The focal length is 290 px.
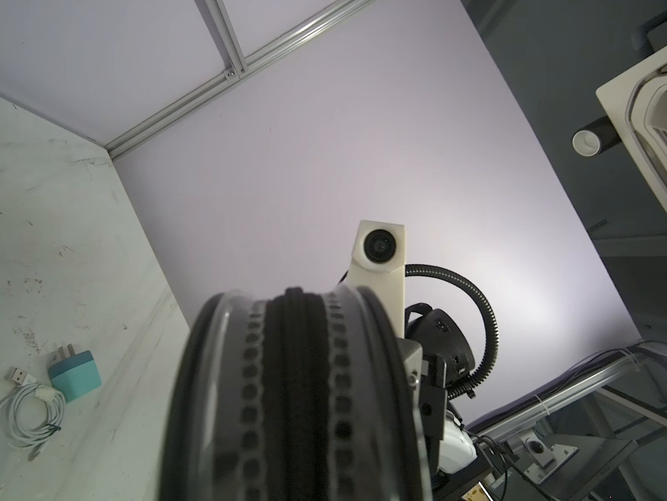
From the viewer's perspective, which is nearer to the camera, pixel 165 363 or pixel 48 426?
pixel 48 426

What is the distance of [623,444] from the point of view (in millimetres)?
610

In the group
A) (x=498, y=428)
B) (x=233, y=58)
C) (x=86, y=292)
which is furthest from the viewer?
(x=498, y=428)

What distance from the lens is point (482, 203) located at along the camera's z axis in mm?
754

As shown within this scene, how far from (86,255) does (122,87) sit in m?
0.359

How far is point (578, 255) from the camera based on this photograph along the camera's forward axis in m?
0.766

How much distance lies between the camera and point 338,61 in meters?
0.731

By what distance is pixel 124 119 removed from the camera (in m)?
0.640

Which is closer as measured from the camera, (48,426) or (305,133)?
(48,426)

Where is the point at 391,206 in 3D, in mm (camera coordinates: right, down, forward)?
(140, -105, 744)

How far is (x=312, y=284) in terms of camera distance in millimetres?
735

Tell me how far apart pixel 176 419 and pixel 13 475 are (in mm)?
367

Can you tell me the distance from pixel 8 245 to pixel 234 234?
430mm

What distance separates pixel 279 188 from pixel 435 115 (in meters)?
0.422

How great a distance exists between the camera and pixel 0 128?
0.385 m

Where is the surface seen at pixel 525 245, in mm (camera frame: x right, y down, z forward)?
(457, -13, 761)

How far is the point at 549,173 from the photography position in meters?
0.760

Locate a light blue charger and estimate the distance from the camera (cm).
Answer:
[74, 375], 31.4 cm
